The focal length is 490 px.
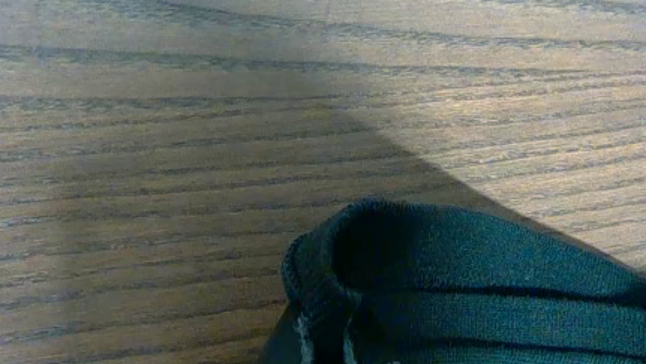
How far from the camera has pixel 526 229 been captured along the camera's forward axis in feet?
0.44

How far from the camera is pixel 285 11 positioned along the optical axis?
0.14m

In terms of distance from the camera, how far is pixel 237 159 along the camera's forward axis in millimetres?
129

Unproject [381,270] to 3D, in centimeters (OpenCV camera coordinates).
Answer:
(1.5, 2.3, 12.9)

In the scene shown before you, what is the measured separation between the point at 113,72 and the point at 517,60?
0.12m

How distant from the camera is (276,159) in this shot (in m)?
0.13

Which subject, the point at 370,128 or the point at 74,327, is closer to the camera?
the point at 74,327

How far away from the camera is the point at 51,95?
4.83 inches

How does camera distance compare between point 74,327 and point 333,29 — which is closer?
point 74,327

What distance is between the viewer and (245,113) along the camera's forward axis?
0.431 feet

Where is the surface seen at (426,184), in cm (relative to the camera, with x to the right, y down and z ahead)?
(2.9, 0.1, 13.8)

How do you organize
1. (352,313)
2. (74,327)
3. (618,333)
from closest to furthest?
(352,313)
(74,327)
(618,333)

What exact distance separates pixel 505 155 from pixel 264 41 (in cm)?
7.9

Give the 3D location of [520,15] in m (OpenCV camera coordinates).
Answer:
(0.065, -0.055, 0.156)

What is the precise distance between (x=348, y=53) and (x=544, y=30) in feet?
0.23

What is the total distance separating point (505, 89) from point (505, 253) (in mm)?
52

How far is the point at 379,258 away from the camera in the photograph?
0.13 meters

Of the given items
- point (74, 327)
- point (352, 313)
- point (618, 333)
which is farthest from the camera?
point (618, 333)

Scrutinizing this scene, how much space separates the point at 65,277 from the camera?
0.381 feet

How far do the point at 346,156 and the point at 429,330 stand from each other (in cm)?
5.1

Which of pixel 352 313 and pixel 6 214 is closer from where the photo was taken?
pixel 352 313

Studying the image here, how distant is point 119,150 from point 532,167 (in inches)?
4.61

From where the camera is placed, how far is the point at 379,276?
0.424 ft
